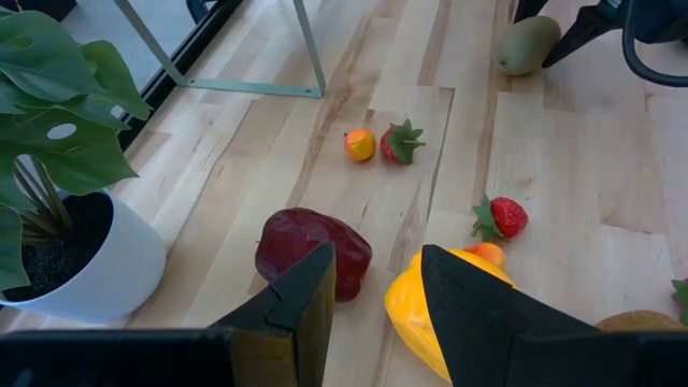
Q: Imagine looking back at the camera from the far side of the scene. Would the yellow fruit at (413, 310) be on your right or left compared to the maroon fruit at (294, 234)?
A: left
Q: From this camera angle, which side of the maroon fruit at (294, 234) should you search to find the yellow fruit at (413, 310): left or right?
A: right
